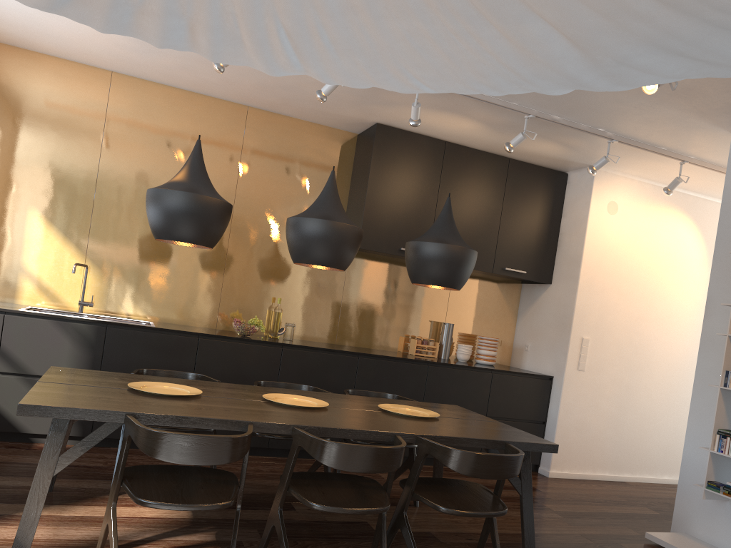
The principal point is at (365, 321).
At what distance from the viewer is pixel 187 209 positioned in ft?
9.54

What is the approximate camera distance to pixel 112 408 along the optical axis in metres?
2.54

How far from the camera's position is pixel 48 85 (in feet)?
15.7

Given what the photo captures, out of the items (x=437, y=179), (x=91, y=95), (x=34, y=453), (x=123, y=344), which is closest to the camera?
(x=34, y=453)

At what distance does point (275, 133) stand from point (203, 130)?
603mm

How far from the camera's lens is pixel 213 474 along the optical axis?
278cm

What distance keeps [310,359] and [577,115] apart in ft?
8.63

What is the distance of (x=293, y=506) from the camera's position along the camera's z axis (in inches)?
148

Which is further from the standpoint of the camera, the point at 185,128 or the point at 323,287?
the point at 323,287

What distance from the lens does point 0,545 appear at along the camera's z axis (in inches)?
106

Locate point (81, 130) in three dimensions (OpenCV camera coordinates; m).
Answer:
(-2.20, -1.47, 4.88)

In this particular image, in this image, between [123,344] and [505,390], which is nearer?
[123,344]

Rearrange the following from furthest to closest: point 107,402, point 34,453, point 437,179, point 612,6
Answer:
point 437,179 → point 34,453 → point 107,402 → point 612,6

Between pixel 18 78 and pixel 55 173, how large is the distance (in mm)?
723

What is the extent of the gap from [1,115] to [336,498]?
13.0ft

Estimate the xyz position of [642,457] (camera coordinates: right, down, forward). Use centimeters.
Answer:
(262, 129, 597)

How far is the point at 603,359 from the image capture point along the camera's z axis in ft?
18.8

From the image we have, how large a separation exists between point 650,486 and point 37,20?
619cm

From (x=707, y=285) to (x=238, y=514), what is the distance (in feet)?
17.3

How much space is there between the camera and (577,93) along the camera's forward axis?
402 cm

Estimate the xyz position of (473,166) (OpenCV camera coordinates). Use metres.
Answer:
(0.95, -1.37, 5.57)

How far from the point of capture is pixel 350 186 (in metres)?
5.65

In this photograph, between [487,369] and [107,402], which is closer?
[107,402]
